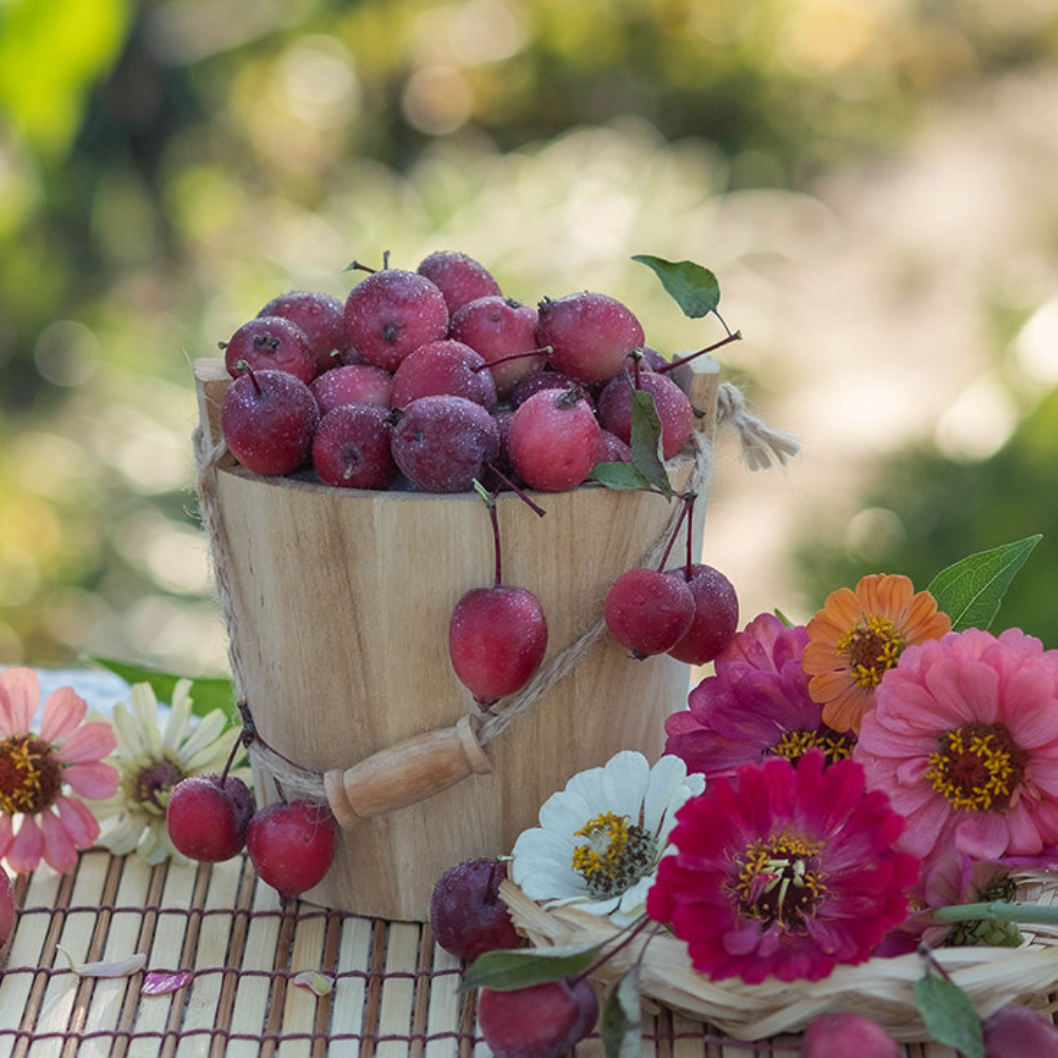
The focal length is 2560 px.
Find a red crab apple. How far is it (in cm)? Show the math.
Pixel: (536, 1021)
Edge pixels: (483, 1032), (597, 1006)
Size in pixels = √((597 − 483)² + (1032 − 1006)²) = 117 px
Actual size ≈ 3.0 cm
Distance from the camera = focal length × actual size / size in pixels = 2560 × 3.0 / 117 = 65.6 cm
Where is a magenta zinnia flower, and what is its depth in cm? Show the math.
Pixel: (784, 869)
Edge pixels: (649, 911), (894, 835)
Size in pixels = √((894 − 649)² + (911 − 835)²) = 257 px
Actual size ≈ 6.5 cm
Distance from the camera = focal length × actual size / size in pixels = 2560 × 6.5 / 257 = 64.7 cm
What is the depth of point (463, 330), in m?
0.73
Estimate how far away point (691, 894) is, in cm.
64.3
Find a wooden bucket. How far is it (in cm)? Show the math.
Pixel: (391, 662)
Edge pixels: (231, 642), (686, 668)
Size in pixels = √((686 − 231)² + (668 − 642)²) = 456 px
Actual size ≈ 12.9 cm
Distance from the camera = focal length × actual size / size in pixels = 2560 × 12.9 / 456 = 72.4 cm
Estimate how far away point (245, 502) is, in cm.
71.7
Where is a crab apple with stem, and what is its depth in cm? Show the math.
Pixel: (496, 632)
Edge pixels: (486, 711), (493, 496)
Size in pixels = √((493 − 486)² + (711 − 496)²) = 215 px
Actual size ≈ 5.8 cm
Distance from the camera = focal length × actual size / size in pixels = 2560 × 5.8 / 215 = 69.1 cm
